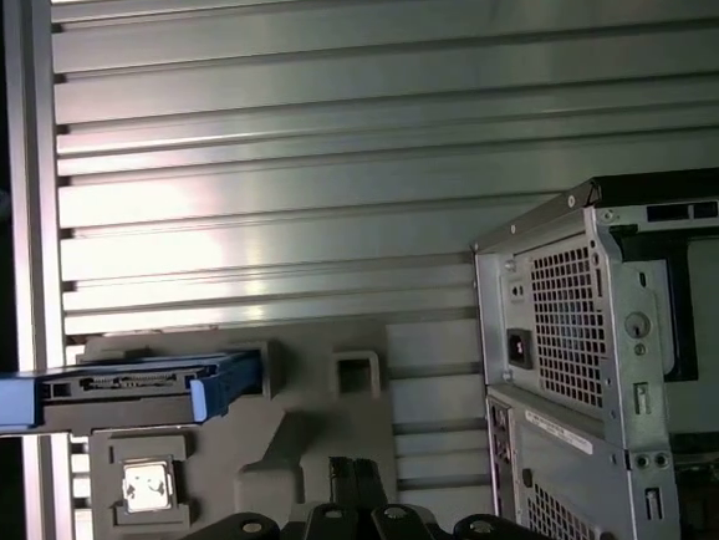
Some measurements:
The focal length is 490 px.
How wide is the small silver chip, for grasping purposes?
roughly 0.034 m
Depth to the small silver chip, please.
roughly 0.336 m
